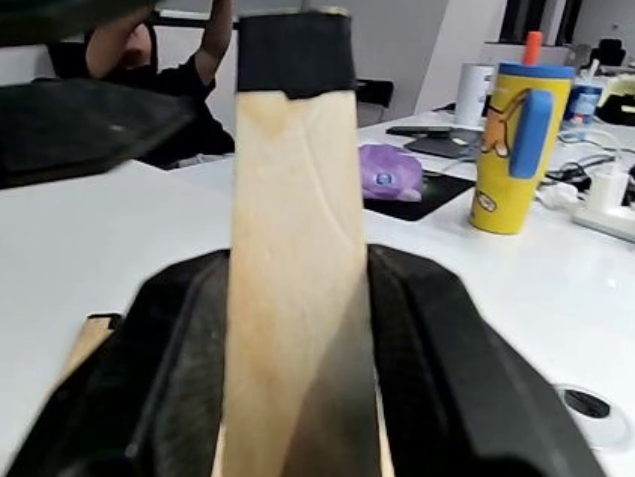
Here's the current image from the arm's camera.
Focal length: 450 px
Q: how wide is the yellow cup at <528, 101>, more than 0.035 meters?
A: yes
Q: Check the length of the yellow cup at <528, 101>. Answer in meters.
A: 0.199 meters
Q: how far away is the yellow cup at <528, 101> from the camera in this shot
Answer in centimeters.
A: 50.0 centimeters
